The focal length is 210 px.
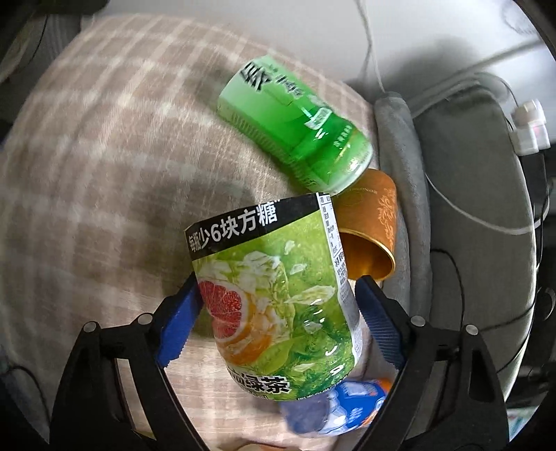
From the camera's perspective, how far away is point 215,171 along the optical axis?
14.9 centimetres

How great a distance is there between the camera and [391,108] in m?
0.243

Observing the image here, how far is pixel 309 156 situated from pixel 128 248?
0.134 m

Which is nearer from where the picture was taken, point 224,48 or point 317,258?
point 317,258

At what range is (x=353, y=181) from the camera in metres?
0.139

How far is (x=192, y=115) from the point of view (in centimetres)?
14.4

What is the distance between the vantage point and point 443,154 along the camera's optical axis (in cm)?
22.4

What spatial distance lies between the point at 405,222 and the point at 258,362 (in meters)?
0.223

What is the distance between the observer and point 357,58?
0.254 metres

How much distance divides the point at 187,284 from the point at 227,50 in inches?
8.80

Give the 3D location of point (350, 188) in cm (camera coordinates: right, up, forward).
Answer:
(5.7, 2.4, 16.4)

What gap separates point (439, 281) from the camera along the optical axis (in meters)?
0.197

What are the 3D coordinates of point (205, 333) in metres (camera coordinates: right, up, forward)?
(-0.052, -0.080, 0.129)

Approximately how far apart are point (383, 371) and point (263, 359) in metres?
0.200

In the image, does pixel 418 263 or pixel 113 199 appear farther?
pixel 418 263

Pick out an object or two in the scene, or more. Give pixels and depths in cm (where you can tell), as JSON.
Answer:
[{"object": "green grapefruit-tea label", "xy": [278, 295], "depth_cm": 7.4}, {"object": "blue bottle", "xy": [348, 406]}, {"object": "checked cloth", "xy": [87, 208]}]

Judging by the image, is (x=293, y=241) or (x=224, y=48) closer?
(x=293, y=241)

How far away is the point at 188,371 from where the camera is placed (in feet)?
0.382
